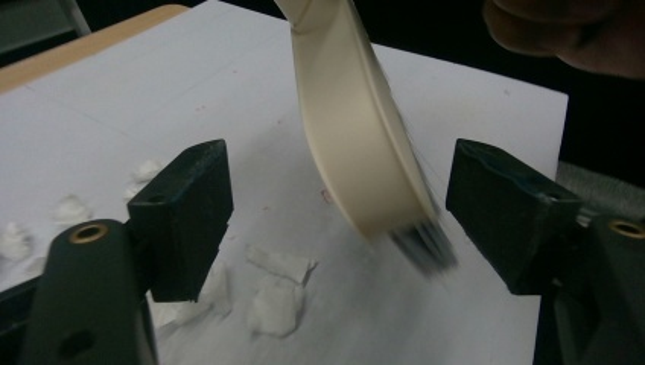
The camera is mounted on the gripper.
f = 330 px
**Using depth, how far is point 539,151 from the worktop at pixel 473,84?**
114mm

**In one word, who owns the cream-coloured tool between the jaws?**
Unknown

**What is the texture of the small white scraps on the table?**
Crumpled and wrinkled

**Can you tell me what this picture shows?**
A cream-coloured tool that looks like a brush with grey bristles is held between two dark gripper jaws above a white surface scattered with small white scraps.

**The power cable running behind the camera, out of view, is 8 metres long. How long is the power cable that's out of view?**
The power cable is 8 metres long.

